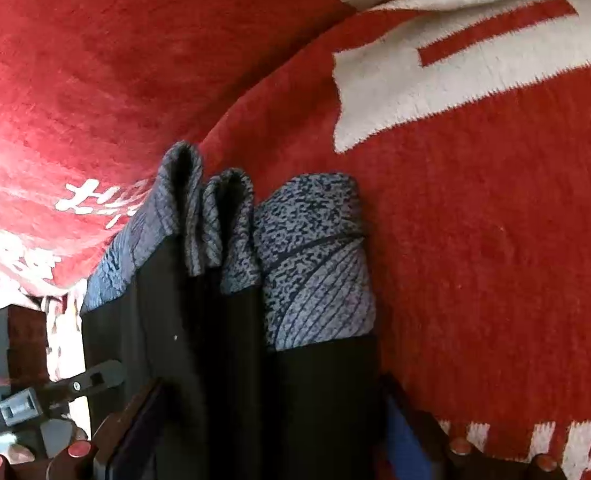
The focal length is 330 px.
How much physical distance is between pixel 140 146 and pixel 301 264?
0.151 m

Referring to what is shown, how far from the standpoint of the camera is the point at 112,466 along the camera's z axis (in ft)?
0.184

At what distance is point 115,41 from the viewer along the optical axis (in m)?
0.105

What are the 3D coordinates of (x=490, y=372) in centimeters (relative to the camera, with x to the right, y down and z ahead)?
(6.0, 3.7, 8.1)

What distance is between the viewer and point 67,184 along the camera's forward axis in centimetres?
23.2

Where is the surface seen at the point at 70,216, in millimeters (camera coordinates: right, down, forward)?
(-274, -41, 338)

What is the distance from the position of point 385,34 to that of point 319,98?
44 millimetres

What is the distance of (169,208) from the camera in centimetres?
10.9

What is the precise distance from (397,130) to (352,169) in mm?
25

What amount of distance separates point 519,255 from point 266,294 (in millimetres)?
79

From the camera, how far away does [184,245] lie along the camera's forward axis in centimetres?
10.6

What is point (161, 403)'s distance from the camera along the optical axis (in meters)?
0.093

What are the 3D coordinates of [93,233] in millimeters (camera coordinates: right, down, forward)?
(-272, -19, 390)

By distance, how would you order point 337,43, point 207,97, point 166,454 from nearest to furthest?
1. point 166,454
2. point 337,43
3. point 207,97

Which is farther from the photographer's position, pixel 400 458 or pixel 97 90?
pixel 97 90

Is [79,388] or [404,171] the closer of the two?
[404,171]

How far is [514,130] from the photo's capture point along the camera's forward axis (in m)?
0.086

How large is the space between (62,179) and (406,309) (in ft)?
0.880

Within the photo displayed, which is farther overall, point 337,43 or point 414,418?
point 337,43

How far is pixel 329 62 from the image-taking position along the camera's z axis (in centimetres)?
13.2

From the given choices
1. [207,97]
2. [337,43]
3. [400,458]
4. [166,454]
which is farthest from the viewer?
[207,97]

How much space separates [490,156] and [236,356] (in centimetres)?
10.5

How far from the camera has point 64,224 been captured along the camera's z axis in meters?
0.356
